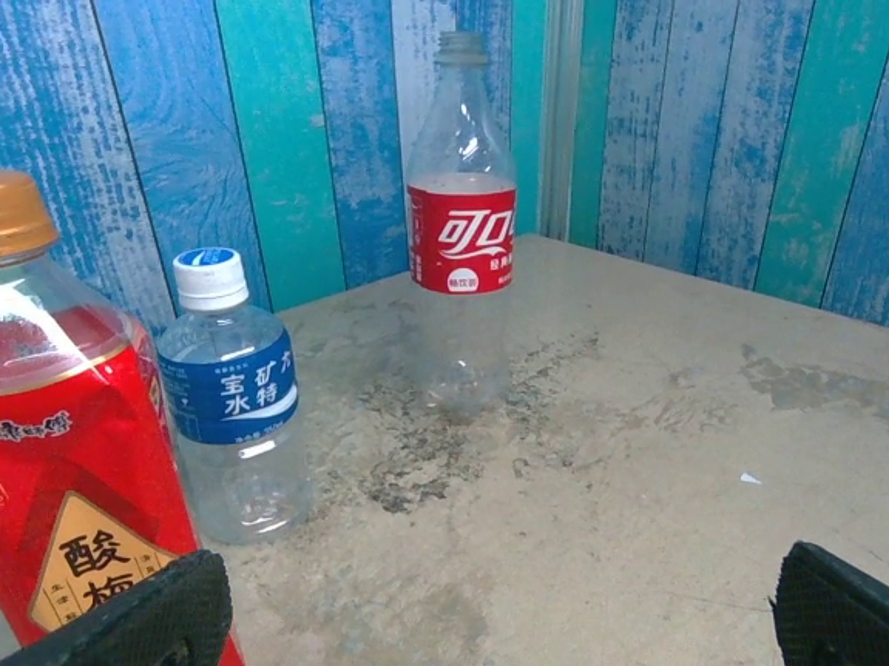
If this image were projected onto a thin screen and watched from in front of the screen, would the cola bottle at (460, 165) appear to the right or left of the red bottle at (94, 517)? right
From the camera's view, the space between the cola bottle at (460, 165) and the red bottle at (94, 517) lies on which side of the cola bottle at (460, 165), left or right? left
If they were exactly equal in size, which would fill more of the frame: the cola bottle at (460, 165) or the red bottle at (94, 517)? the red bottle
